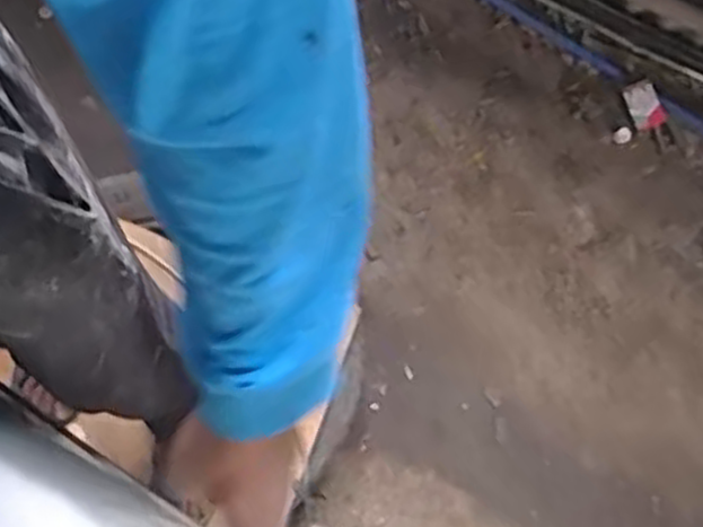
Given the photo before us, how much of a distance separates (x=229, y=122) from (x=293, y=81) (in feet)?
0.101

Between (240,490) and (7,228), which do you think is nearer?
(240,490)

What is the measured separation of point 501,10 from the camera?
1728 mm

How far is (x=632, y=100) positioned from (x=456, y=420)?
0.717 meters

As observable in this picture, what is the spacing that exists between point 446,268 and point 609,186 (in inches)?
14.16

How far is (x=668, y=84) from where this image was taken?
1.769 meters

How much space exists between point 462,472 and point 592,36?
34.86 inches

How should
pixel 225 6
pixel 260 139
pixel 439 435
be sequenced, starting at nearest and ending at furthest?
1. pixel 225 6
2. pixel 260 139
3. pixel 439 435

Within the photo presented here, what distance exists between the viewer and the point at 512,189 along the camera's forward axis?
1637 millimetres

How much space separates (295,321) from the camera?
437 mm

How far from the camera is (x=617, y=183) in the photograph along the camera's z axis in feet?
5.489

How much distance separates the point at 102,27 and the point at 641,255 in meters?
1.494

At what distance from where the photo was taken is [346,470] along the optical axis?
4.921 ft

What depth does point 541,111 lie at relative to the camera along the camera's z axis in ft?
5.494

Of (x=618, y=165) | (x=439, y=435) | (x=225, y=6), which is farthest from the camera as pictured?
(x=618, y=165)

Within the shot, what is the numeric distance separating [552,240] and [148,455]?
85.5cm

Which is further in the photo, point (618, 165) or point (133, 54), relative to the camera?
point (618, 165)

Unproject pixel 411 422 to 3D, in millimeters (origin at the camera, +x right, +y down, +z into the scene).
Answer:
(101, 274, 1531)

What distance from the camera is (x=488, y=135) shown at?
164.7 cm

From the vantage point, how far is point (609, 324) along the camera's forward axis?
5.437 ft

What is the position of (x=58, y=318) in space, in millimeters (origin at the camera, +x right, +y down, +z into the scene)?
(-230, 43, 665)

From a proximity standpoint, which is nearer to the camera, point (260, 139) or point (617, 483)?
point (260, 139)

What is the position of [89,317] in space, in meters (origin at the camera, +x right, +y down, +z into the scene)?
(-0.211, 0.043, 0.684)
